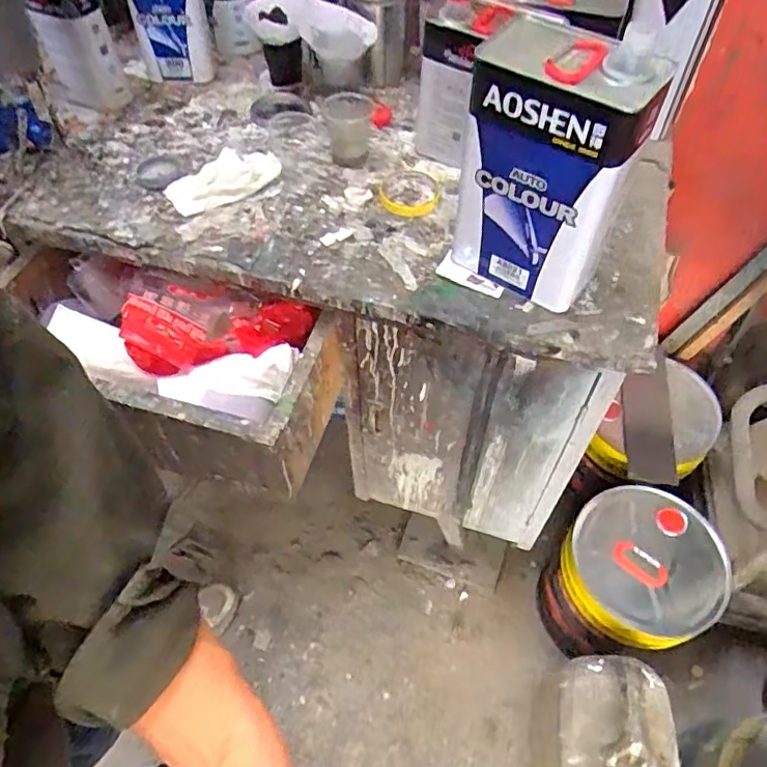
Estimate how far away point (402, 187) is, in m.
0.826
